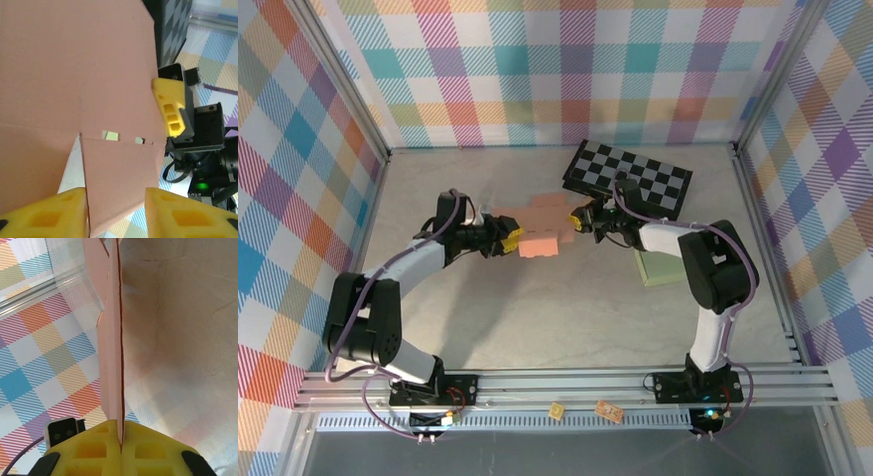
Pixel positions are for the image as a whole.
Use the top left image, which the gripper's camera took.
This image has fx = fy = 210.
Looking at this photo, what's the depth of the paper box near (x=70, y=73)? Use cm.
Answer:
~10 cm
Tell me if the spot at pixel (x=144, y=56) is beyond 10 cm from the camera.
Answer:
yes
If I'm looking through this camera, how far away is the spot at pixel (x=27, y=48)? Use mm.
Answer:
~79 mm
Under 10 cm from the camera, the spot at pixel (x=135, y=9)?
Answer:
no
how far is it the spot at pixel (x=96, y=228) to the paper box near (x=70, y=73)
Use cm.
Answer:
~8 cm
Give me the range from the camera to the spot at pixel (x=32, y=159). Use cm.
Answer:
~8 cm
